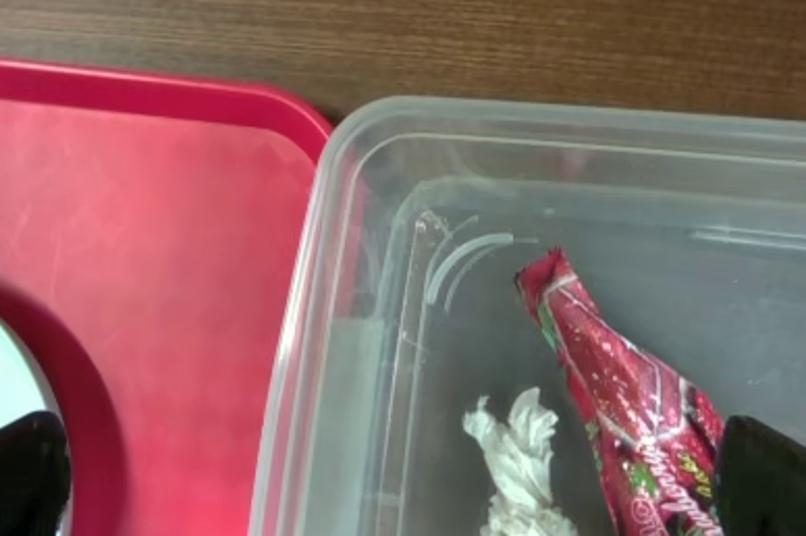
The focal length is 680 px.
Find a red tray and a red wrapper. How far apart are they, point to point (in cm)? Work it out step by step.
Red tray: at (94, 192), depth ≈ 27.2 cm
Red wrapper: at (653, 420), depth ≈ 21.3 cm
Gap across the image ≈ 21.6 cm
Depth gap = 27.2 − 21.3 = 5.9 cm
Straight-line distance = √(gap across the image² + depth gap²) = √(21.6² + 5.9²) = 22.4 cm
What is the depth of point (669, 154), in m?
0.15
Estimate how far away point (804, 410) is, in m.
0.22
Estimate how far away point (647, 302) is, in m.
0.23
